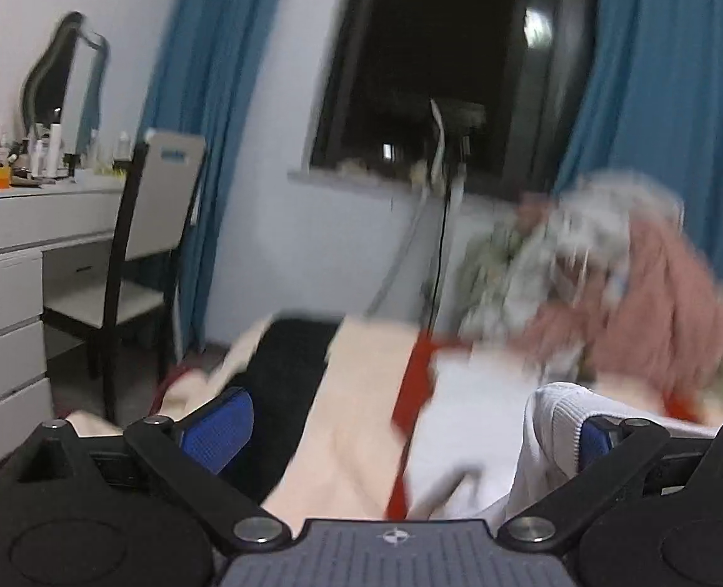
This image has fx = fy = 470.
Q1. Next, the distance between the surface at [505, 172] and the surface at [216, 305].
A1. Somewhere around 1.32 metres.

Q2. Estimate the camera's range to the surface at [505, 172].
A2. Depth: 1.78 metres.

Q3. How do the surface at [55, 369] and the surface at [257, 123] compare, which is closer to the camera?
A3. That would be the surface at [55, 369].

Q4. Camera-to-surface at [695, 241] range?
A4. The depth is 1.50 metres.

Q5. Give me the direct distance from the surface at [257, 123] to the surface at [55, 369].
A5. I get 1.27 metres.

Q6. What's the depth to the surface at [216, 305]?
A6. 1.93 metres, roughly.

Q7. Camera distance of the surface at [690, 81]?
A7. About 1.36 metres.

